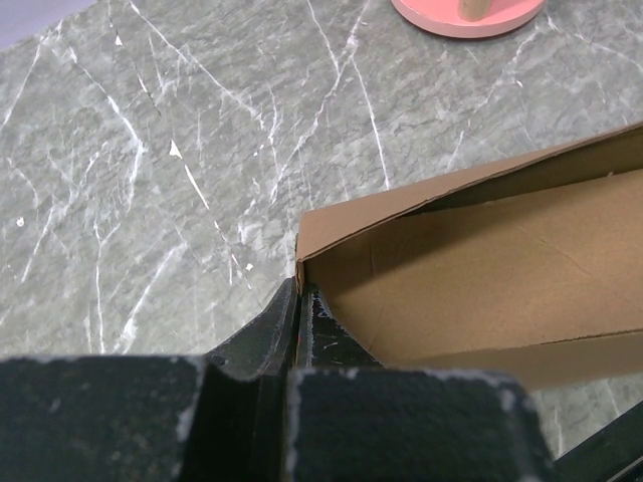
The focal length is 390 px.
(1) How far does the spot at (133, 336) sit from the spot at (264, 118)? [cm] Answer in JSON.
Solution: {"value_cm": 25.3}
(2) The spot at (404, 216) or the spot at (133, 336): which one is nearer the camera? Answer in JSON.
Solution: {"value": "spot at (404, 216)"}
(3) Let me know whether the spot at (62, 325) is farther from the camera than 20 centimeters. Answer in JSON.
Solution: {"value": true}
(4) What distance is there between the spot at (404, 216) and the spot at (437, 279)? [cm] Answer in JSON.
Solution: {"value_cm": 3.0}
(5) The spot at (437, 279): less than 32 centimeters from camera? Answer in JSON.
Solution: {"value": true}
